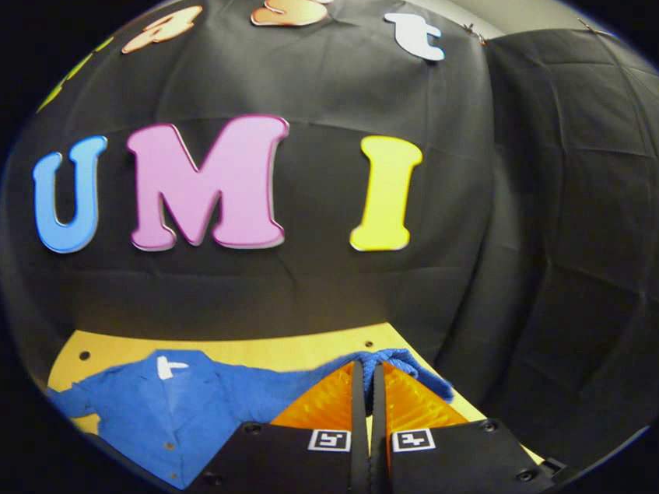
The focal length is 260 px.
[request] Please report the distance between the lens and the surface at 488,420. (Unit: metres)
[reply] 0.053 m
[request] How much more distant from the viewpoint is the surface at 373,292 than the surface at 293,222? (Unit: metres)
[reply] 0.147 m
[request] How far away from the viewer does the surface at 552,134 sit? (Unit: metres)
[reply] 0.434 m
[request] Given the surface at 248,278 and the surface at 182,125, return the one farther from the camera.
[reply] the surface at 248,278
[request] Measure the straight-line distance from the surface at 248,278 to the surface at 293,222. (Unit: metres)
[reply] 0.185 m
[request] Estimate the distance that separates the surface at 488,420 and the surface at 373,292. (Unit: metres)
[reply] 0.633 m
